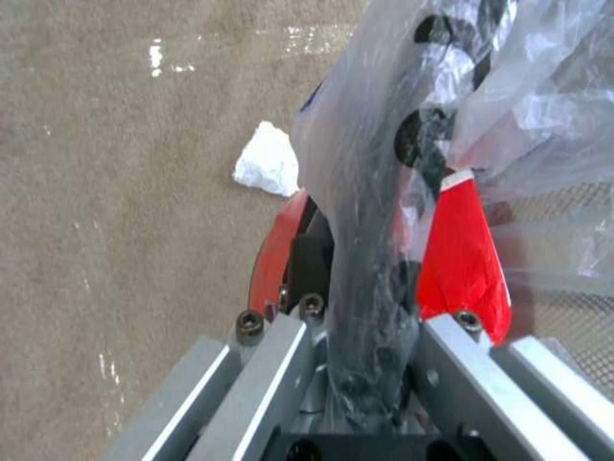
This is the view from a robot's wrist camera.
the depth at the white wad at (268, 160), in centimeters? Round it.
47 centimeters.
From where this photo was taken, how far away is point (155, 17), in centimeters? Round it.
46 centimeters.
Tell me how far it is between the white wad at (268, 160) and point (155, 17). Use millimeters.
229 millimeters.
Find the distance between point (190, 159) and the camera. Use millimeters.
454 millimeters.
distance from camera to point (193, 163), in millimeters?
455 millimeters.
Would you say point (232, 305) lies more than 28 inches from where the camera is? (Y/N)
N.
